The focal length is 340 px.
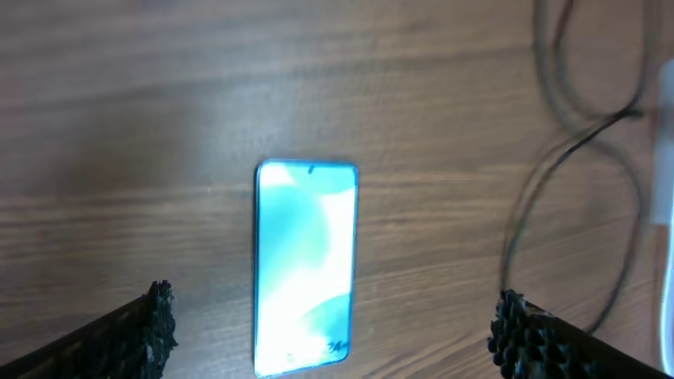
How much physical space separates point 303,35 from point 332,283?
0.184m

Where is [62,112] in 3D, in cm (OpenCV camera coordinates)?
(-15.6, -4.4, 19.2)

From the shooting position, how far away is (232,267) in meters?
0.239

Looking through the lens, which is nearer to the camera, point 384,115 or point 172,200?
point 172,200

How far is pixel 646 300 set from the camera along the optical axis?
46.2 cm

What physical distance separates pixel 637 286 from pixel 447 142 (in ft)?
1.246

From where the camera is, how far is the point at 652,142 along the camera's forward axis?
1.389 feet

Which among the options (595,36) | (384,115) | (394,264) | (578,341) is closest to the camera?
(578,341)

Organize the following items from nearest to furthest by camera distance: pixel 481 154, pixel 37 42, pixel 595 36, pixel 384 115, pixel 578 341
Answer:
pixel 578 341
pixel 37 42
pixel 384 115
pixel 481 154
pixel 595 36

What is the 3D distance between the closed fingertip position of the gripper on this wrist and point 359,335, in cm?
21.3

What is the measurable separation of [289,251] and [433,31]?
212 millimetres

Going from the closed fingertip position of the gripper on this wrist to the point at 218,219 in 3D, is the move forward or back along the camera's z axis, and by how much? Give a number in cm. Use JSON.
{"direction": "forward", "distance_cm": 13.7}

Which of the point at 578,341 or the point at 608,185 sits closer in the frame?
the point at 578,341

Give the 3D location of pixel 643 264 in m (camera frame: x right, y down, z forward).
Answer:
(0.407, 0.099, 0.450)

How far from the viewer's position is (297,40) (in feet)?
0.785

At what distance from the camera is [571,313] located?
40.1cm

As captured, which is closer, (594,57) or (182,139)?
(182,139)

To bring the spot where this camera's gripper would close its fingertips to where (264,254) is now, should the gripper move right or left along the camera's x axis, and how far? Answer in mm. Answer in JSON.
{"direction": "left", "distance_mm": 50}

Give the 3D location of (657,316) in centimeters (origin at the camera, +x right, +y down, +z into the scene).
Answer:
(45.0, 17.8, 47.8)

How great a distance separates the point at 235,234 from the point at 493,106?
253mm

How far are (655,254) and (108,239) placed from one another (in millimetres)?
624

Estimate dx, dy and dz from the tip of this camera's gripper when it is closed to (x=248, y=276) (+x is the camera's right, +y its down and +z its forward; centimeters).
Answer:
(-6.3, 2.8, 14.9)

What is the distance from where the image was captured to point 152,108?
0.688 ft

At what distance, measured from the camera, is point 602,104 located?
37.8cm

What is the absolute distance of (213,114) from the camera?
8.80 inches

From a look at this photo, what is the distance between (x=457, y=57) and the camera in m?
0.294

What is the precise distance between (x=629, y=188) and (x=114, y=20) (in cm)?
54.5
